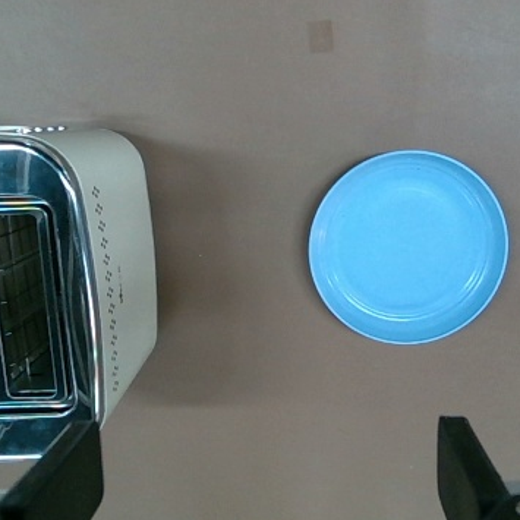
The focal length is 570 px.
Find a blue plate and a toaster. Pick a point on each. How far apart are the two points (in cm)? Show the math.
Blue plate: at (410, 238), depth ~ 58.1 cm
Toaster: at (49, 208), depth ~ 39.6 cm
Offset in the image plane ~ 28.7 cm
Depth offset = 58.1 - 39.6 = 18.5 cm
Total distance = sqrt(offset in the image plane**2 + depth offset**2) = sqrt(28.7**2 + 18.5**2) = 34.1 cm
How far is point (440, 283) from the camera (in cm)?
58.8
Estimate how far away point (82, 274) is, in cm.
40.7
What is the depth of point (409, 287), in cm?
59.0
